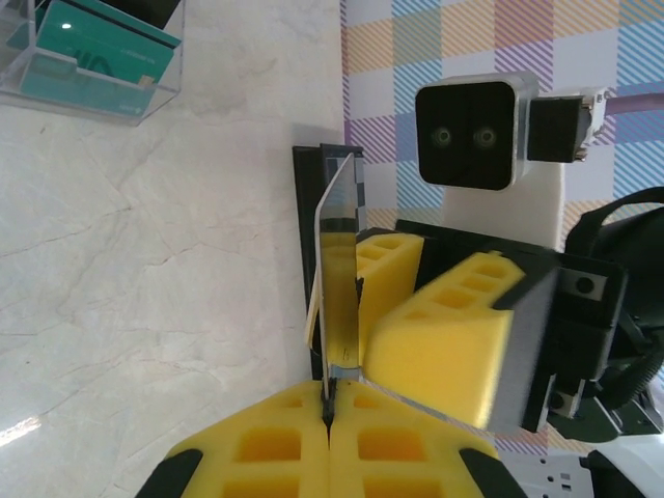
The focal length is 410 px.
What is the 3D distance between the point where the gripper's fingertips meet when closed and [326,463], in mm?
33

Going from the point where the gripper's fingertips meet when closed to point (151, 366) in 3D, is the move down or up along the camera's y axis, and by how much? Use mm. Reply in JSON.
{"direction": "down", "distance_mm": 58}

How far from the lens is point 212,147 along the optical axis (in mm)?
392

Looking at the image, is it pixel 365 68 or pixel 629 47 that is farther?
pixel 365 68

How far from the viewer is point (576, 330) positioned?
145 mm

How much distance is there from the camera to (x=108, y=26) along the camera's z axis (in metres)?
0.233

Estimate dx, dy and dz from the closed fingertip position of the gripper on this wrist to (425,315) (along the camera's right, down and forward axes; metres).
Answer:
(0.026, -0.018, 0.016)

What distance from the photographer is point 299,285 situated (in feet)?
1.858

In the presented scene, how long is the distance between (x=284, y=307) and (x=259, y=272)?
78 millimetres

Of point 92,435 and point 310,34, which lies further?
point 310,34

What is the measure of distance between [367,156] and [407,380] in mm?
717

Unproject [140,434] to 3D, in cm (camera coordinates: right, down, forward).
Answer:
(-14.4, 14.3, 31.4)

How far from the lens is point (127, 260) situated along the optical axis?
0.302 metres

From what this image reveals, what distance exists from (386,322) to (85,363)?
0.815 feet

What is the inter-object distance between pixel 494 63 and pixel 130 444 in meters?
0.742

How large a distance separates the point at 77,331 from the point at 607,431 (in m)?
0.332

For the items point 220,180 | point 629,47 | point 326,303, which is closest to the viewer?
point 326,303

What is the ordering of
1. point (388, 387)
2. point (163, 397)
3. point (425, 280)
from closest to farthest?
point (388, 387) < point (425, 280) < point (163, 397)

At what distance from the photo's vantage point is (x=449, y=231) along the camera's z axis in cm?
17.3

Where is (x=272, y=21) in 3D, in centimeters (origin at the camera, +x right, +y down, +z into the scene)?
(-6.6, -28.0, 49.4)

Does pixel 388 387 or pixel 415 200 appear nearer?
pixel 388 387

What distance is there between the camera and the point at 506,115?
0.147 meters

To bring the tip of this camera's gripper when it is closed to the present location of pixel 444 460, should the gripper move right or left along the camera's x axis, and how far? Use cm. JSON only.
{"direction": "right", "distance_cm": 1.7}

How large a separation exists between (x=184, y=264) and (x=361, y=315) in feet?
0.874

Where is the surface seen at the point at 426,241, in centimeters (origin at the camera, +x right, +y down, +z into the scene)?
(4.0, -0.4, 16.2)

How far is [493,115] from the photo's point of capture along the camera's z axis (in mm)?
150

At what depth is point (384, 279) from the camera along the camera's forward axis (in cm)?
13.9
